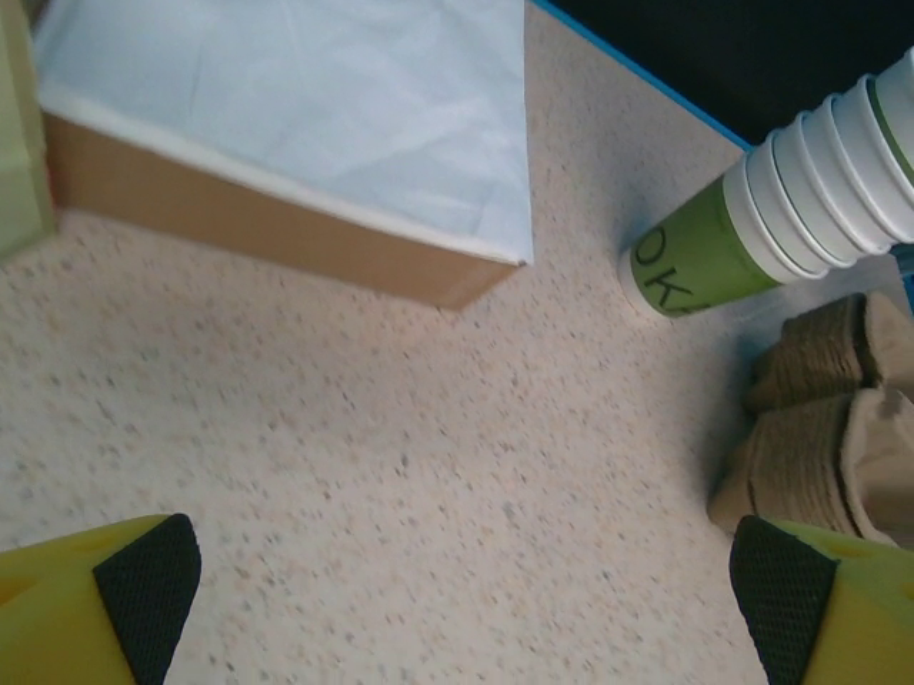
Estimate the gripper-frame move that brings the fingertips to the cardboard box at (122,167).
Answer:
left: 0.125 m, up: 0.038 m and forward: 0.137 m
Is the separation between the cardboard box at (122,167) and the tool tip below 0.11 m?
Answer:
no
